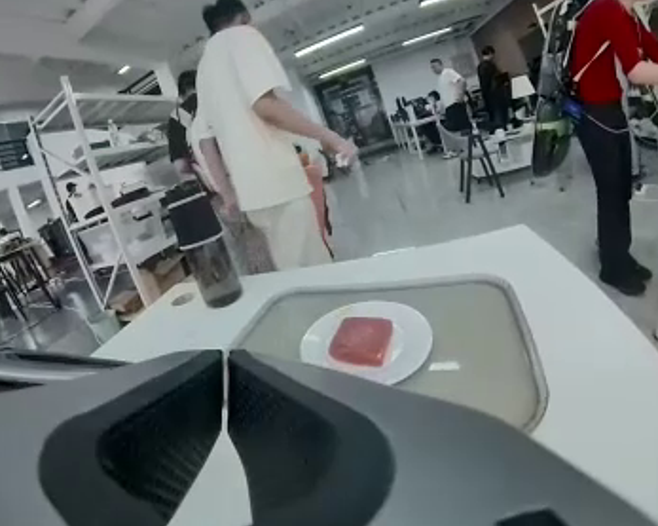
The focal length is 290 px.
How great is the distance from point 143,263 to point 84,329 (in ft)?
2.301

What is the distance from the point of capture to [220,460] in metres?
0.248

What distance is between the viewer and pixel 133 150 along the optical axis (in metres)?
1.684

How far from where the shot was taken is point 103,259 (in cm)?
169.5

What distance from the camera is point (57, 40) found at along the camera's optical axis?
1.262m

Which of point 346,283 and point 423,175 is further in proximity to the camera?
point 423,175

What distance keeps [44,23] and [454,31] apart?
21.112ft

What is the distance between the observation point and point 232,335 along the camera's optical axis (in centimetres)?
44.8

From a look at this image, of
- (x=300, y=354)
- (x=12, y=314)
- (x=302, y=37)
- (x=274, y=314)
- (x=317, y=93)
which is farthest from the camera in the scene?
(x=317, y=93)

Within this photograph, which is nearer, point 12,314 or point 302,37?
point 12,314

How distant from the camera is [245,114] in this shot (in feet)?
2.814

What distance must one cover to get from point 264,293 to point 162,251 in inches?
77.17

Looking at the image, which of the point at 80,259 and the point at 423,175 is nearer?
the point at 80,259

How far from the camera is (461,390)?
279 millimetres

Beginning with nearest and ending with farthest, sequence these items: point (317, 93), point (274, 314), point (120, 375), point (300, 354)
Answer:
point (120, 375) → point (300, 354) → point (274, 314) → point (317, 93)

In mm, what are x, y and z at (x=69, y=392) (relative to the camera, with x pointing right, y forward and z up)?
(-62, 52, -37)

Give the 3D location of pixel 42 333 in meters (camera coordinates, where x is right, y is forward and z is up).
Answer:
(-2.189, 1.557, -0.701)

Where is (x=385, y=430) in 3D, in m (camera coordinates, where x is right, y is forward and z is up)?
(0.015, 0.067, -0.039)

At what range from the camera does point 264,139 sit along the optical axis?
0.893 metres

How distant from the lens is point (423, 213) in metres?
2.920

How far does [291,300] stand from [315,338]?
12.1cm

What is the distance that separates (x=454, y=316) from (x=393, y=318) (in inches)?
2.98

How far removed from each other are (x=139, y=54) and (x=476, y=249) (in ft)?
12.338
